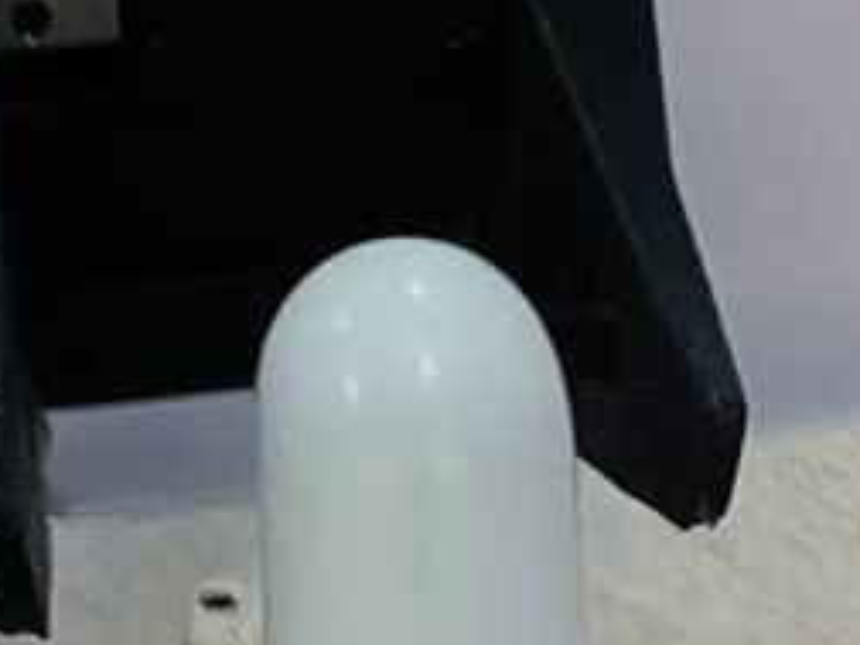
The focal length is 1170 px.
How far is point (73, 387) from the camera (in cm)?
16.7
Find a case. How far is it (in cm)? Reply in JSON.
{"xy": [421, 598], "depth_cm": 7.6}
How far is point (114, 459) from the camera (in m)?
0.718
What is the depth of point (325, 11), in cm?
16.1
